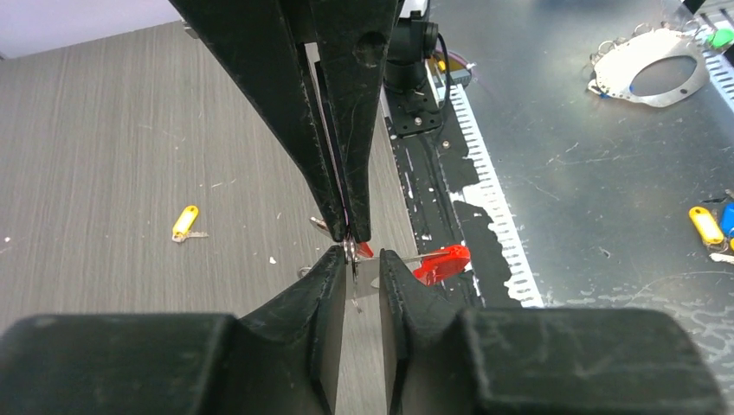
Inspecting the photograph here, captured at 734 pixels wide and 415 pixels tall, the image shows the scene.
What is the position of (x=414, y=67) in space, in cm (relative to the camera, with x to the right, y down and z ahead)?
(6.7, -20.1, 52.5)

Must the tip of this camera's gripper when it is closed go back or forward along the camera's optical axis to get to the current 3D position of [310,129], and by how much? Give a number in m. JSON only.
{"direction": "back", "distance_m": 0.044}

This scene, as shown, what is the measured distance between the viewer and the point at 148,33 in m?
0.707

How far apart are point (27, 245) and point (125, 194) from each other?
0.525 feet

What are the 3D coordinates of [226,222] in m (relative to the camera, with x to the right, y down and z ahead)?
(-0.200, 0.018, 0.532)

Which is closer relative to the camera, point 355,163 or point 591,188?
point 355,163

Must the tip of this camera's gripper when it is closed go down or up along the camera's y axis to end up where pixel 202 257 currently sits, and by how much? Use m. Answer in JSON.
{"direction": "down", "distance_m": 0.048}

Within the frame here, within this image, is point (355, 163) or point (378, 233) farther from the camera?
point (378, 233)

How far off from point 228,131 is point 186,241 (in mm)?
186

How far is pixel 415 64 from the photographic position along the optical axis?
20.49 inches

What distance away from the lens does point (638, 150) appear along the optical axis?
0.500 meters

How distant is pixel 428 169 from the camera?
20.73 inches

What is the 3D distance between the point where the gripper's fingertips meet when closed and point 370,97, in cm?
6.9

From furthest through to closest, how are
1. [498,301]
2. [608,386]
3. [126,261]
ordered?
[126,261] > [498,301] > [608,386]

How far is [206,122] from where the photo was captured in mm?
607

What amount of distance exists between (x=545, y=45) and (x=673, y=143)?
0.233 m

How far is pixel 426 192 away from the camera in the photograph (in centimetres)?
51.4

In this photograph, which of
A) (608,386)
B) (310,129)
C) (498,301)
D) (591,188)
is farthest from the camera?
(591,188)

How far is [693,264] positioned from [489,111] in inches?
12.43

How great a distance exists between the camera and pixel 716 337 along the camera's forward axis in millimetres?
406

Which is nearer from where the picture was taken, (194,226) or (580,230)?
(580,230)

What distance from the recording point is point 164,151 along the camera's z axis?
23.37 inches

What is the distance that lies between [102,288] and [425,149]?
0.493 m

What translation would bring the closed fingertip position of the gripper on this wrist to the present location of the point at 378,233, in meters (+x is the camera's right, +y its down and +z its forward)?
(0.018, 0.014, 0.349)

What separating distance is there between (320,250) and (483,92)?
0.340 m

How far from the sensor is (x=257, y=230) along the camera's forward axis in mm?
521

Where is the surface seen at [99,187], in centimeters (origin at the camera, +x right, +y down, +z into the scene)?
(-42.0, -3.6, 58.1)
